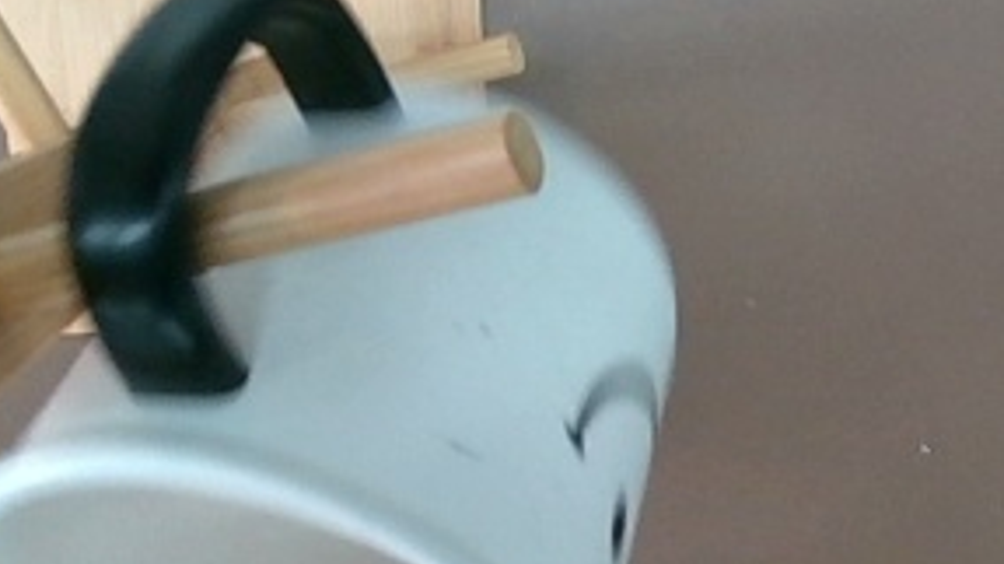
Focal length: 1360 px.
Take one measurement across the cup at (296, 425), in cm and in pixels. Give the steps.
Real size ≈ 7.9 cm
Edge pixels: (90, 347), (627, 550)
Apparent size = sqrt((627 - 90)^2 + (550 - 347)^2) = 574 px
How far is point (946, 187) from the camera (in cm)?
50.2
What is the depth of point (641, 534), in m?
0.51
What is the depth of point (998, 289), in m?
0.51
